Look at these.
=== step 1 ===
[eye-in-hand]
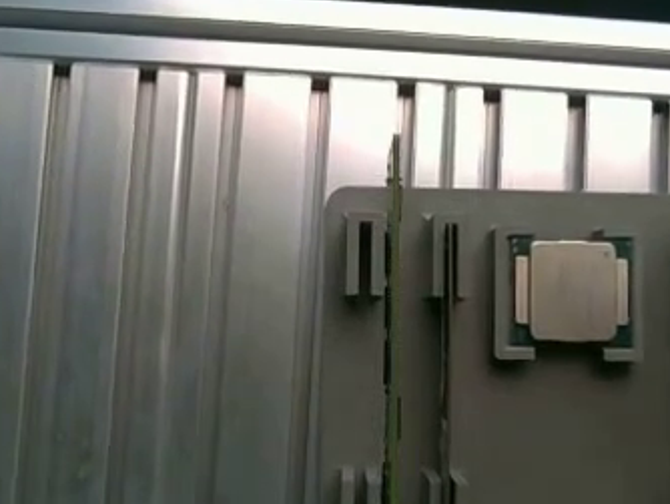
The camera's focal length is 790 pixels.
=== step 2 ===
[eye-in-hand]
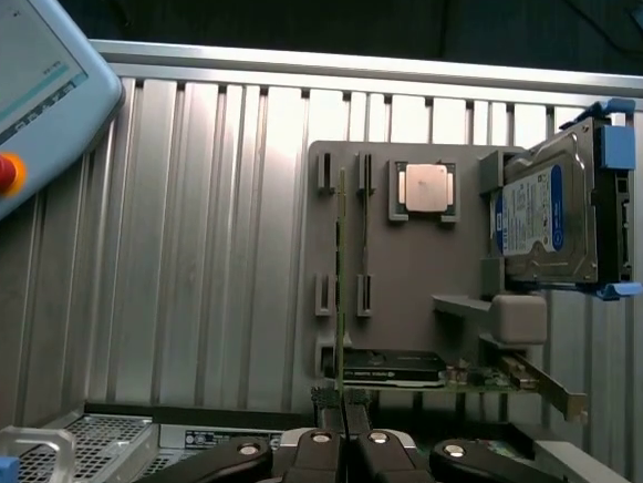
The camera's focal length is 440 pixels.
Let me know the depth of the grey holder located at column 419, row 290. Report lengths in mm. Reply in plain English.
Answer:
The grey holder located at column 419, row 290 appears at a camera distance of 397 mm.
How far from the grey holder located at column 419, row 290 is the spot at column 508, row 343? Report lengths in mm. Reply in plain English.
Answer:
The real-world distance between the spot at column 508, row 343 and the grey holder located at column 419, row 290 is approximately 138 mm.
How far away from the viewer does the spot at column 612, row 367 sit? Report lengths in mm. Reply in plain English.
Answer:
From the viewpoint of this photo, the spot at column 612, row 367 is 410 mm away.
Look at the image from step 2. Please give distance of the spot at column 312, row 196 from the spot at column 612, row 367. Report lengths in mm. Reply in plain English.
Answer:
Going straight from the spot at column 312, row 196 to the spot at column 612, row 367 covers 325 mm.
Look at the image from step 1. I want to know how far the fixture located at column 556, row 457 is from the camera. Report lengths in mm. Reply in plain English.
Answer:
Measured from the camera, the fixture located at column 556, row 457 is 342 mm away.
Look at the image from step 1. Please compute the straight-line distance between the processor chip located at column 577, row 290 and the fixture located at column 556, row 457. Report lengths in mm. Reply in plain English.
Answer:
Straight-line distance, the processor chip located at column 577, row 290 to the fixture located at column 556, row 457: 74 mm.
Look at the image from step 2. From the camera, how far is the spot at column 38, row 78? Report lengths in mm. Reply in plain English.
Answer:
The spot at column 38, row 78 appears at a camera distance of 371 mm.
